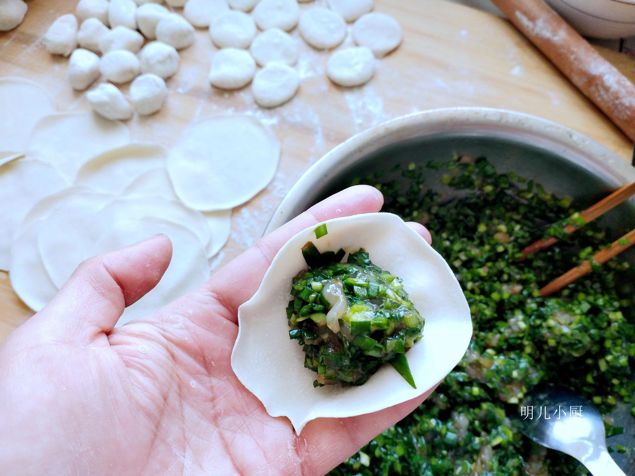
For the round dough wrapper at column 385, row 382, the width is 9.2 centimeters.
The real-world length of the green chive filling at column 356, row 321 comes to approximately 6.5 centimeters.
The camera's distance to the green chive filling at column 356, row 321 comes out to 20.0 centimeters.
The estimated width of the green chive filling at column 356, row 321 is 4.3 centimeters.
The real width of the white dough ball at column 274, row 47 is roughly 2.6 centimeters.
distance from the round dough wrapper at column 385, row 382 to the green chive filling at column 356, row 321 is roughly 3.2 centimeters
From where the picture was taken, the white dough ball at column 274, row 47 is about 33.0 centimeters away.
